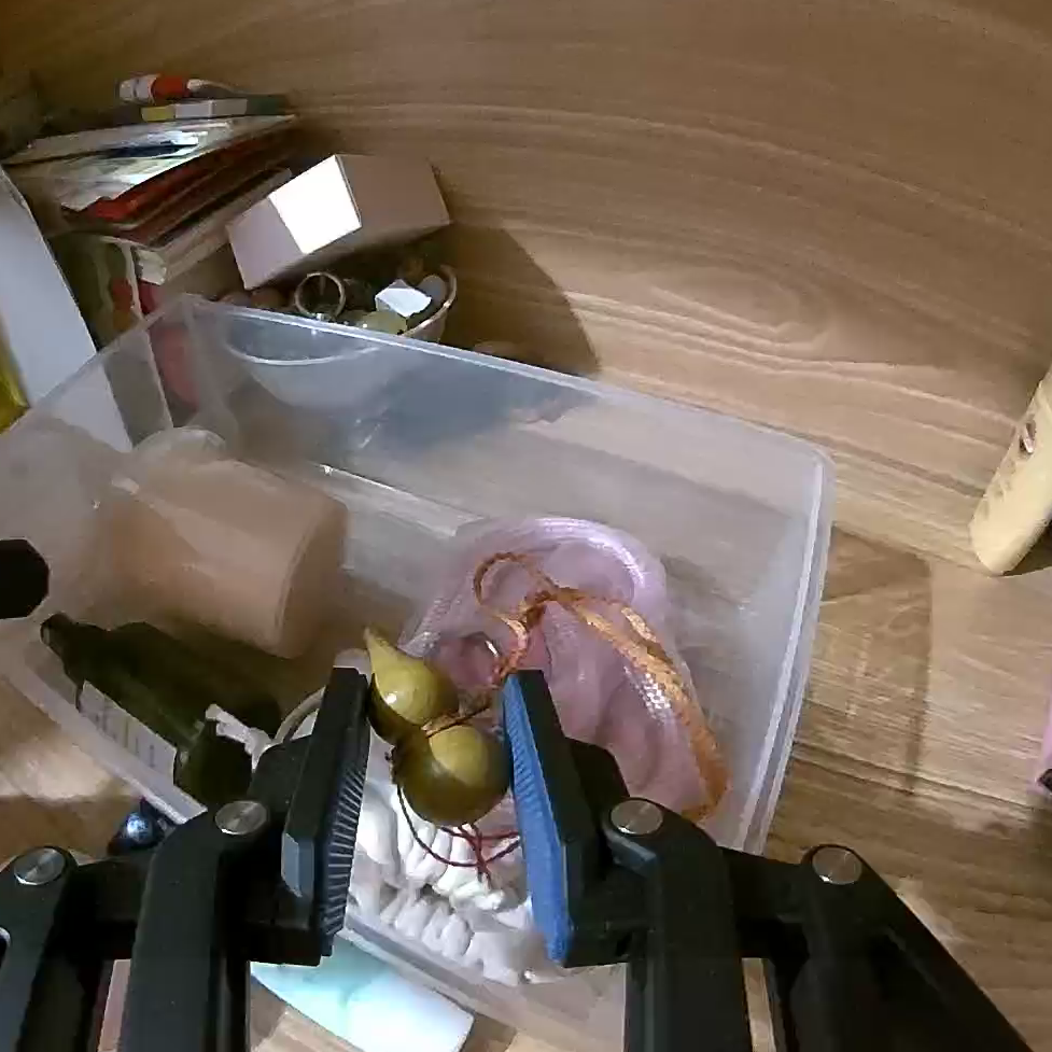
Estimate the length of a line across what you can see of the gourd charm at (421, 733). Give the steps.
Physical span ≈ 3.2 cm
Endpoints: (370, 673), (488, 812)
Span in pixels = √((488 - 370)² + (812 - 673)²) = 182 px
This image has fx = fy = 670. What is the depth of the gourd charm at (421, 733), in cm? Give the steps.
Depth = focal length · physical span / span in pixels = 670 · 3.2 / 182 = 11.8 cm
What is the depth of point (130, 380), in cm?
24.8
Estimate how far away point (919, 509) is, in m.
0.24
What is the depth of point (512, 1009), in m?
0.09
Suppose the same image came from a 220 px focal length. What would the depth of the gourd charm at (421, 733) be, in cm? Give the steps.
Depth = focal length · physical span / span in pixels = 220 · 3.2 / 182 = 3.9 cm
